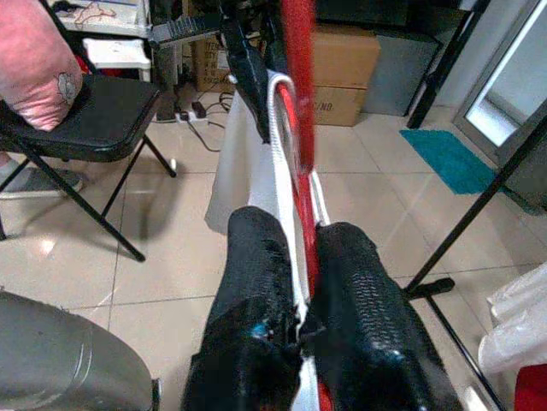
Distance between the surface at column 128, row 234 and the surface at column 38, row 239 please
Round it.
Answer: 27 cm
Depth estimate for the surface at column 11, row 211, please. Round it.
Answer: 113 cm
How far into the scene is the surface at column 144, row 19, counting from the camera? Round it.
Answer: 149 cm
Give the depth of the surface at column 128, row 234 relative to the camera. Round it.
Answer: 112 cm
